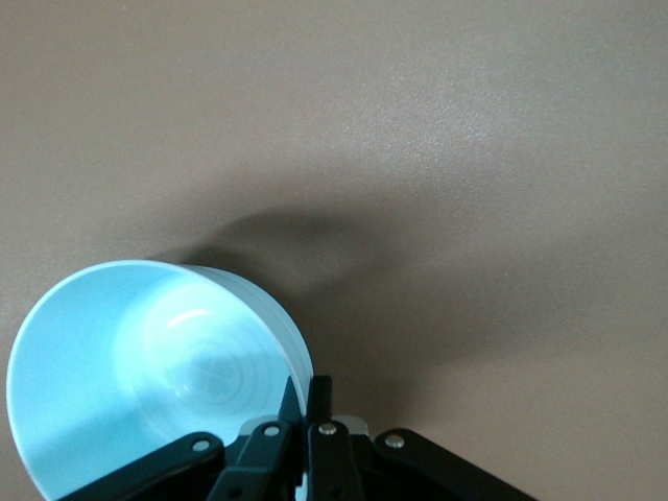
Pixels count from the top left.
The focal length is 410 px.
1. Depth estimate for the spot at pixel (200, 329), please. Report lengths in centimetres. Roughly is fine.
It's roughly 19 centimetres from the lens.
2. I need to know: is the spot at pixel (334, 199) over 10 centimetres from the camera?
Yes
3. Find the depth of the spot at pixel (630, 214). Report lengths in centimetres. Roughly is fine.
17 centimetres, roughly.
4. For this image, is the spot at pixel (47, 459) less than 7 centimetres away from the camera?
No
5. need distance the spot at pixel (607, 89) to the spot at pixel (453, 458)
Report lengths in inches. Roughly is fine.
6 inches or so.
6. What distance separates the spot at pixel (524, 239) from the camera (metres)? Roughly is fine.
Close to 0.17 metres.
